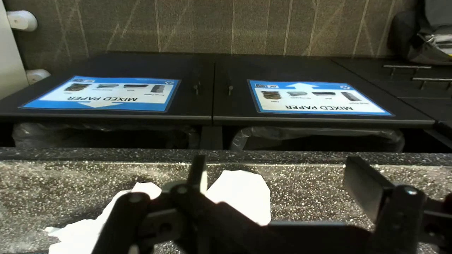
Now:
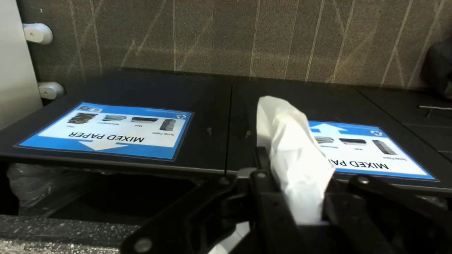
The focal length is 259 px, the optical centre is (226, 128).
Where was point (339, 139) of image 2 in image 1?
[312, 92]
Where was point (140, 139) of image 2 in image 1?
[134, 99]
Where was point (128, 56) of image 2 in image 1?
[113, 40]
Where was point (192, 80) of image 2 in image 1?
[177, 57]
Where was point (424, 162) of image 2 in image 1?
[384, 104]
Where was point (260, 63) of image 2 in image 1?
[240, 40]
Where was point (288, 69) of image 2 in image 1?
[267, 44]
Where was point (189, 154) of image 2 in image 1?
[179, 107]
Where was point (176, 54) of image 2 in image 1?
[160, 35]
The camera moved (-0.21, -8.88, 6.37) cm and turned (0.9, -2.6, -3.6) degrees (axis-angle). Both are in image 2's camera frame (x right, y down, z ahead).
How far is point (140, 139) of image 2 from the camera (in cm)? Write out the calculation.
Same point in image 1: (134, 99)
Lens distortion: small
Corrected for the turn = (134, 99) rotated by (-0.9, 2.6, 3.6) degrees = (149, 98)
Parallax in y = 98 - 139 = -41 px
Pixels from centre = 98 - 128 = -30 px
Depth = (focal length * move down - pixels from centre * move ahead) / parallax = (259 * (-8.88) - (-30) * 6.37) / (-41) = (-2299.92 - (-191.1)) / (-41) = -2108.82 / (-41) = 51.4 cm
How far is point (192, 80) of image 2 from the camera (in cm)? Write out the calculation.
Same point in image 1: (177, 57)
Lens distortion: small
Corrected for the turn = (177, 57) rotated by (-0.9, 2.6, 3.6) degrees = (194, 59)
Parallax in y = 59 - 80 = -21 px
Pixels from centre = 59 - 128 = -69 px
Depth = (focal length * move down - pixels from centre * move ahead) / parallax = (259 * (-8.88) - (-69) * 6.37) / (-21) = (-2299.92 - (-439.53)) / (-21) = -1860.39 / (-21) = 88.6 cm
